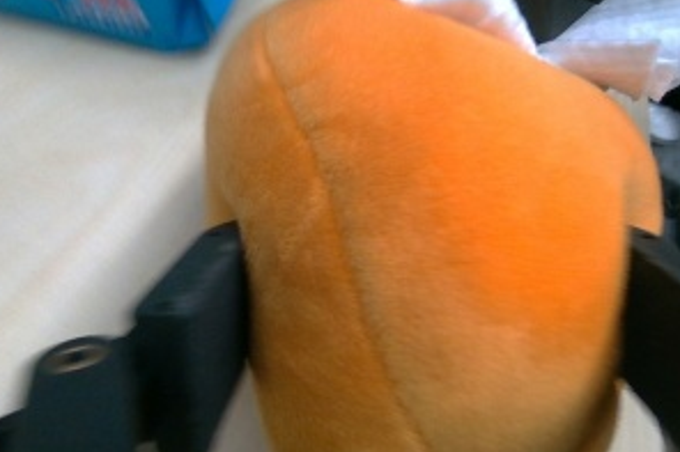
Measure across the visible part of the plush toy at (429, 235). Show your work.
True size ≈ 6.4 cm
Edges: (242, 235), (628, 235)
Size in pixels = 628 - 242 = 386 px
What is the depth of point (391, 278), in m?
0.069
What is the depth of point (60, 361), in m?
0.061
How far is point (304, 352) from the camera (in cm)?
7.4
